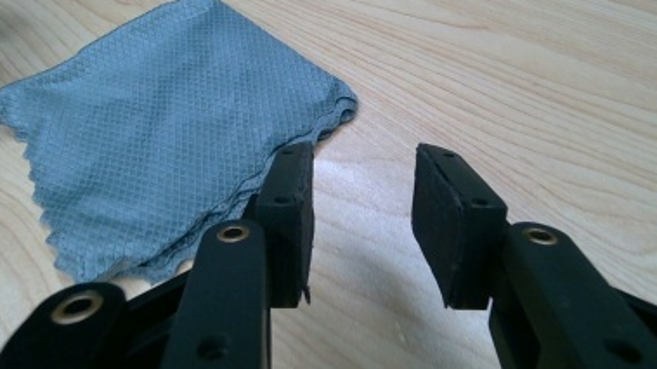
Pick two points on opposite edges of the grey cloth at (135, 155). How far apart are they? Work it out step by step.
True size ≈ 12.9 cm
Endpoints: (40, 205), (312, 64)
Size in the image = √((312 − 40)² + (205 − 64)²) = 306 px
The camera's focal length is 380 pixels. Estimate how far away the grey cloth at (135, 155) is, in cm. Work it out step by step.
Distance = focal length × true size ÷ size in the image = 380 × 12.9 ÷ 306 = 16.0 cm
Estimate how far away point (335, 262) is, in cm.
13.2
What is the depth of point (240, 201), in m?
0.15
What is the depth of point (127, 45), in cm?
18.8
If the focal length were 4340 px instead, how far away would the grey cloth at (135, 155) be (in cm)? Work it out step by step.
Distance = focal length × true size ÷ size in the image = 4340 × 12.9 ÷ 306 = 183.0 cm
